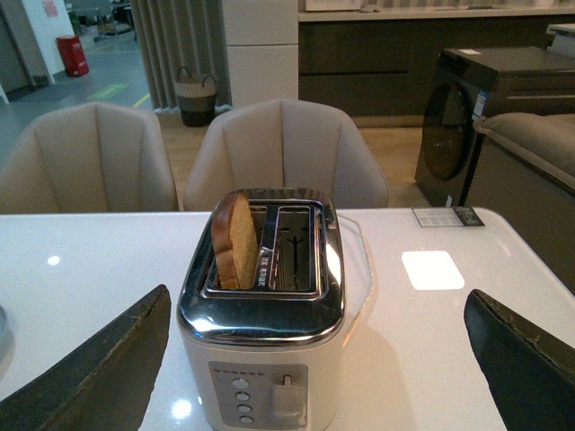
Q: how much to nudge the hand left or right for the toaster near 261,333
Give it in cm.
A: It comes to 2.9 centimeters left.
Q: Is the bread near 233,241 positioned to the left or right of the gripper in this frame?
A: Should be left.
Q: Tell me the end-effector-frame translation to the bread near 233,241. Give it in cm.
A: Move the gripper 6.0 centimeters left, 11.9 centimeters down and 20.9 centimeters forward.
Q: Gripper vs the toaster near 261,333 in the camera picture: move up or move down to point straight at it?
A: Down, in its own frame.
